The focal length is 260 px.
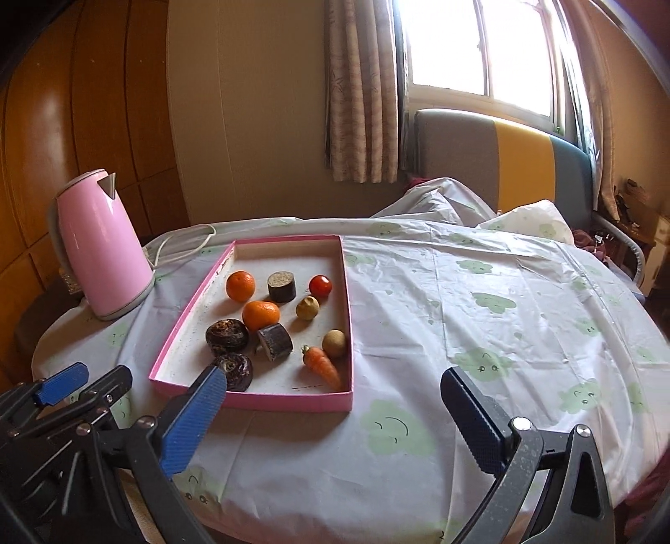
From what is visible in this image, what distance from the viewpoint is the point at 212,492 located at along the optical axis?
0.139 m

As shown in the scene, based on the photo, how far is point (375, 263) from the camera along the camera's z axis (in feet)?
1.334

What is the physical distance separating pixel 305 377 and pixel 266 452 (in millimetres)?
81

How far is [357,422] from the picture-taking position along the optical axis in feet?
0.626

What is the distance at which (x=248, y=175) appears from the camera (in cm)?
135.2

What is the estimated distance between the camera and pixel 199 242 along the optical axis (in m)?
0.503

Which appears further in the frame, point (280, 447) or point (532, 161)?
point (532, 161)

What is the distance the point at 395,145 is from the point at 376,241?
788 mm

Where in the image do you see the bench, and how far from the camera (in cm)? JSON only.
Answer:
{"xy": [461, 293], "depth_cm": 33.2}

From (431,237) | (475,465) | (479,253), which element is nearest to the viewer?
(475,465)

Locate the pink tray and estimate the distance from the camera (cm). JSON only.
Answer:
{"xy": [251, 400], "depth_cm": 18.9}

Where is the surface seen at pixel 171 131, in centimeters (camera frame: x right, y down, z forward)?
(-105.9, -106.2, 120.0)

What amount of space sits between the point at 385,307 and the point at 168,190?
164.2cm

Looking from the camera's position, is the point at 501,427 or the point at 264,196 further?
the point at 264,196

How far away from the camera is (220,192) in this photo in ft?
4.714

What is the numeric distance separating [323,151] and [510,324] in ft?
4.079

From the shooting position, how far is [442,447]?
16.2cm

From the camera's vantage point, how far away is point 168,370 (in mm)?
226

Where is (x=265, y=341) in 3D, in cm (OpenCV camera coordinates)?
(-6.3, 4.6, 23.1)
